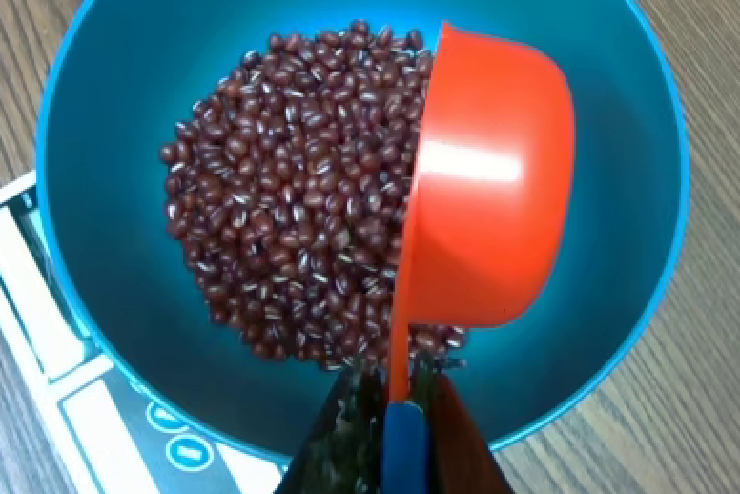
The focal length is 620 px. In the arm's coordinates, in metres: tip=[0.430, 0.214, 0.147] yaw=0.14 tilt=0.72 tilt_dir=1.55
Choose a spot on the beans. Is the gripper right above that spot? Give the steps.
Beans: pixel (285, 218)
Going straight down, the gripper lands at: (355, 375)
Offset right in the image ≈ -0.027 m
Offset up in the image ≈ 0.048 m
Image right, in the arm's axes = (cos(yaw), sin(yaw)) = (cos(0.14), sin(0.14)) = (0.990, 0.140)
Image up, in the arm's axes = (-sin(yaw), cos(yaw)) = (-0.140, 0.990)
Move = offset right · image right + offset up · image up = -0.027 · (0.990, 0.140) + 0.048 · (-0.140, 0.990) = (-0.033, 0.044) m
New position = tip + move = (0.430, 0.214) + (-0.033, 0.044) = (0.397, 0.258) m
Distance to move = √((-0.033)² + 0.044²) = 0.055 m
Lined up (within 0.02 m)? 0.055 ≥ 0.02, so no
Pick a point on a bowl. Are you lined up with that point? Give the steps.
Bowl: pixel (75, 84)
Going straight down, the gripper lands at: (355, 375)
Offset right in the image ≈ -0.080 m
Offset up in the image ≈ 0.073 m
Image right, in the arm's axes = (cos(yaw), sin(yaw)) = (cos(0.14), sin(0.14)) = (0.990, 0.140)
Image up, in the arm's axes = (-sin(yaw), cos(yaw)) = (-0.140, 0.990)
Move = offset right · image right + offset up · image up = -0.080 · (0.990, 0.140) + 0.073 · (-0.140, 0.990) = (-0.089, 0.061) m
New position = tip + move = (0.430, 0.214) + (-0.089, 0.061) = (0.341, 0.275) m
Distance to move = √((-0.089)² + 0.061²) = 0.108 m
Lined up (within 0.02 m)? 0.108 ≥ 0.02, so no
